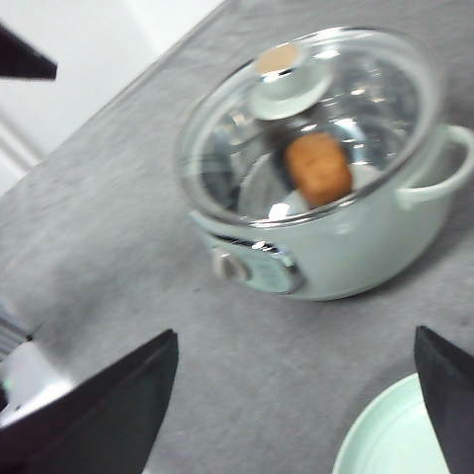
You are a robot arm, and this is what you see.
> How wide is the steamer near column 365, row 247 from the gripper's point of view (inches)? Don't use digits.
nine inches
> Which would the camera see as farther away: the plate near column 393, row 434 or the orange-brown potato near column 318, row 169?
the orange-brown potato
